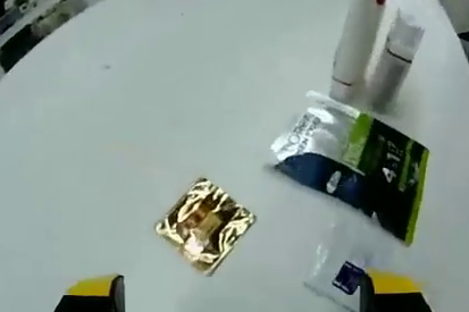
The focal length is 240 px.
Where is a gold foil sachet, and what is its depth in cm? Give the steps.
Pixel: (206, 225)
Opposite edges: (181, 251), (230, 196)
Span in pixels = sqrt((230 - 181)**2 + (251 - 196)**2) = 74 px
Physical span ~ 6.2 cm
Depth = focal length * physical span / span in pixels = 240 * 6.2 / 74 = 20.1 cm
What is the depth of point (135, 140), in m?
0.243
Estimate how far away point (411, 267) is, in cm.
15.7
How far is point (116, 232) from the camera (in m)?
0.193
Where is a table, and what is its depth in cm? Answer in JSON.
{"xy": [110, 123], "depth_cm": 26.1}
